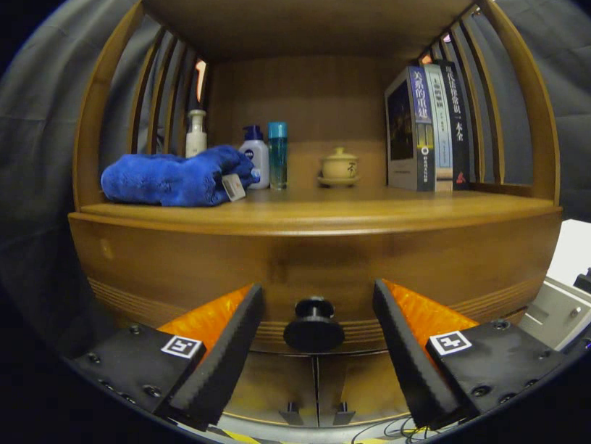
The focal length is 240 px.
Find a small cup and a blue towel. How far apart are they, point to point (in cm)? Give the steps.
Small cup: at (340, 163), depth ≈ 42.9 cm
Blue towel: at (166, 180), depth ≈ 19.8 cm
Gap across the image ≈ 19.4 cm
Depth gap = 42.9 − 19.8 = 23.1 cm
Straight-line distance = √(gap across the image² + depth gap²) = √(19.4² + 23.1²) = 30.2 cm
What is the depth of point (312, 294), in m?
0.163
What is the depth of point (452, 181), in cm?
34.1
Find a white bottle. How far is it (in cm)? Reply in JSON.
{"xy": [253, 147], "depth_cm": 43.3}
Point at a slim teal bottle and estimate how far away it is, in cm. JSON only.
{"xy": [275, 127], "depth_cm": 42.2}
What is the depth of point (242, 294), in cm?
13.2
